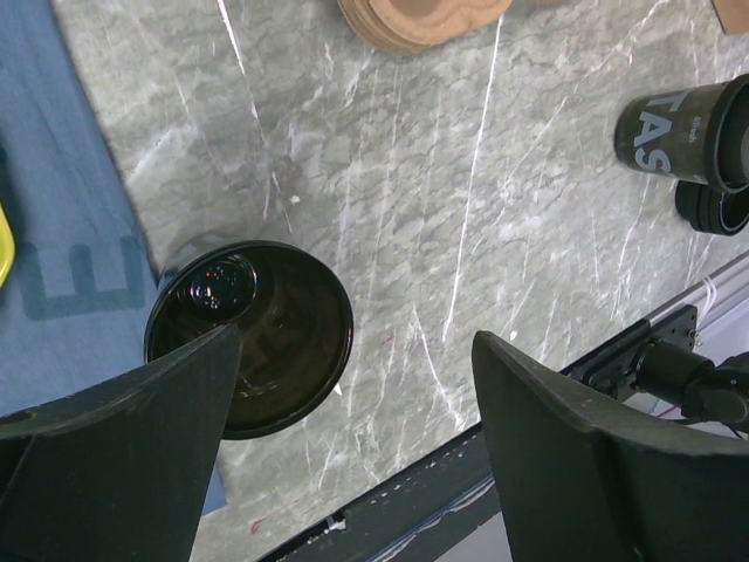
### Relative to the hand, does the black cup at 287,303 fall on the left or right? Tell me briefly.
Left!

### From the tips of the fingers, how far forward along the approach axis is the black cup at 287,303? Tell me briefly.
Around 3.1 inches to go.

